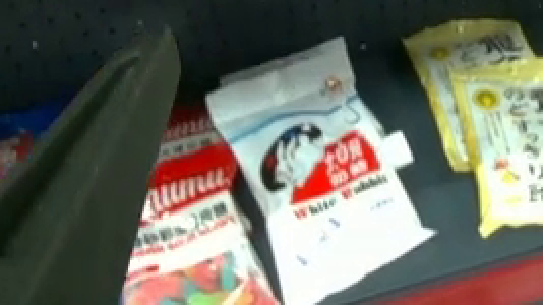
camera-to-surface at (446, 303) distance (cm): 56.9
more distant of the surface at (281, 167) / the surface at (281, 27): surface at (281, 27)
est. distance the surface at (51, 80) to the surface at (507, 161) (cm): 45.1
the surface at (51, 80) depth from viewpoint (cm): 70.0
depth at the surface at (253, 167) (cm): 60.5
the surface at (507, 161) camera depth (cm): 58.7
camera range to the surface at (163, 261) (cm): 57.9
